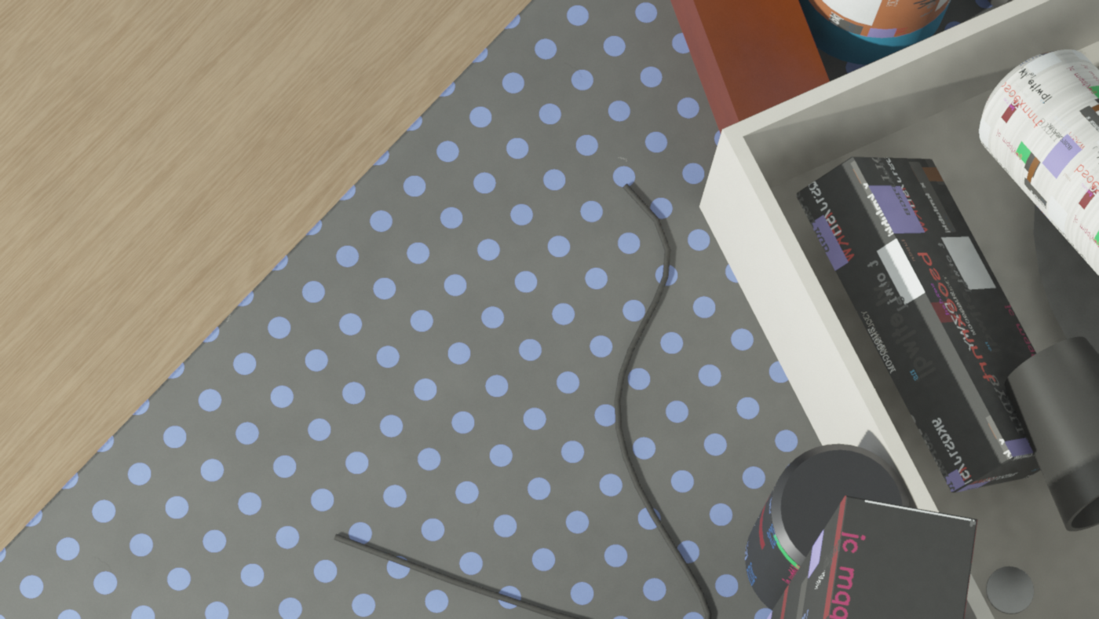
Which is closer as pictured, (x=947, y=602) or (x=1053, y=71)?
(x=947, y=602)

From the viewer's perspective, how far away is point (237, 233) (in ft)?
8.17

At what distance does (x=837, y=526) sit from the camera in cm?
122.4

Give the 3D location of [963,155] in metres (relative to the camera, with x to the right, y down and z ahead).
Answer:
(0.220, -0.082, 1.578)

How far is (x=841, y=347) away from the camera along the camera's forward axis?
4.670 feet

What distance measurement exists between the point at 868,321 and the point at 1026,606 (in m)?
0.17

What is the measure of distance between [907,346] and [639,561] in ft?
0.58

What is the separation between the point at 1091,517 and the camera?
146.1cm

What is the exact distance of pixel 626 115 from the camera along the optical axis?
5.181 ft

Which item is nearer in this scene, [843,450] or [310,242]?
[843,450]

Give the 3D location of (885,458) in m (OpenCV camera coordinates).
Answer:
(0.161, 0.071, 1.423)

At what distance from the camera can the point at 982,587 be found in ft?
4.96

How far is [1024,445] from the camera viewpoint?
4.762 feet

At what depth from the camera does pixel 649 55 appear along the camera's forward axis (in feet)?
5.21

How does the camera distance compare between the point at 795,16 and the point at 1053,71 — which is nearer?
the point at 1053,71

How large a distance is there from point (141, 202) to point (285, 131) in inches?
5.32

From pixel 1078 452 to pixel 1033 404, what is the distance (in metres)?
0.04
